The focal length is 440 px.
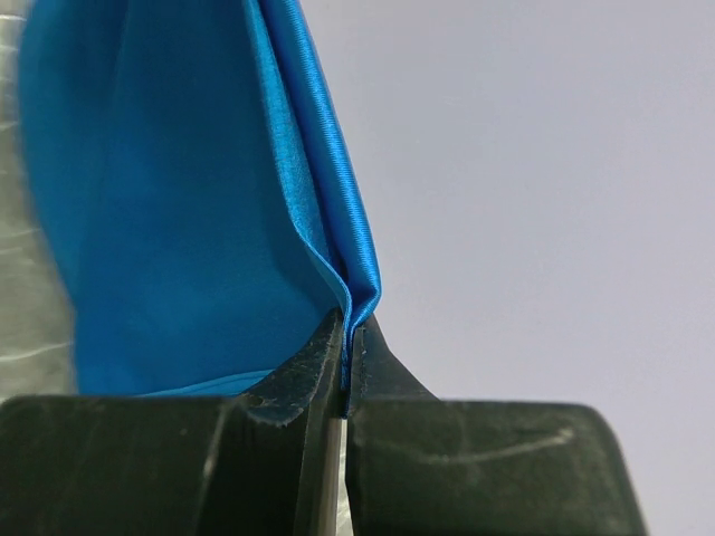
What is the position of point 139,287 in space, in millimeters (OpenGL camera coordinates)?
(-112, -11, -215)

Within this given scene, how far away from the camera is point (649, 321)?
1.023 ft

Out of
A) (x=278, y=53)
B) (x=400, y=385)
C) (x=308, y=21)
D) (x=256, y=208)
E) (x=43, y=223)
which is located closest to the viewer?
(x=400, y=385)

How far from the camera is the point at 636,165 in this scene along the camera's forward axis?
11.55 inches

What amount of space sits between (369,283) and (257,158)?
0.072 metres

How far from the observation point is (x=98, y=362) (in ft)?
0.798

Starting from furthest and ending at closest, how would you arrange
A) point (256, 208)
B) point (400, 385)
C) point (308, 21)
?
1. point (308, 21)
2. point (256, 208)
3. point (400, 385)

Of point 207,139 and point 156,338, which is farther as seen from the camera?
point 156,338

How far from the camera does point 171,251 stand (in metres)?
0.201

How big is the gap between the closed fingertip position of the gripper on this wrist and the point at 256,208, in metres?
0.060

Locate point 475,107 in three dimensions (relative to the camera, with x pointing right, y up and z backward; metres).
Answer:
(0.083, 0.120, -0.333)

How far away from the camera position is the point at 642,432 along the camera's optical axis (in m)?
0.336

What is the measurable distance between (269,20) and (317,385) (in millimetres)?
119

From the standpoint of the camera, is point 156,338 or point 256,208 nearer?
point 256,208

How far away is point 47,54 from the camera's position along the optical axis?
0.244m

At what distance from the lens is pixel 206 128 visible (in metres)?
0.183

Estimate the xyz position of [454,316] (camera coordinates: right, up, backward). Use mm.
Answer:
(79, -46, -397)

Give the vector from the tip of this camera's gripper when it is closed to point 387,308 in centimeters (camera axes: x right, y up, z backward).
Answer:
(2.6, -2.4, -28.2)

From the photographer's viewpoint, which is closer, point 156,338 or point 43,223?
point 156,338

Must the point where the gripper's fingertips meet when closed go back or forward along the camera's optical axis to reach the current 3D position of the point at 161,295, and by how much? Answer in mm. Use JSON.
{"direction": "forward", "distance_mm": 57}

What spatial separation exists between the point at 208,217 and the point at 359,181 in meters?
0.235

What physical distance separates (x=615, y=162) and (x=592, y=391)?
0.179m

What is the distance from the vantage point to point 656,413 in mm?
327

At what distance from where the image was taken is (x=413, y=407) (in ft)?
0.110

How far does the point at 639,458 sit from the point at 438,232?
0.787 feet

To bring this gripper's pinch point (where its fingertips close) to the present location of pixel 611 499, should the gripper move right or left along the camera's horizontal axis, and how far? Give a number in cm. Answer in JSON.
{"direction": "right", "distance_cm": 2.2}

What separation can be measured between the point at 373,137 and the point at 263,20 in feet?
0.827
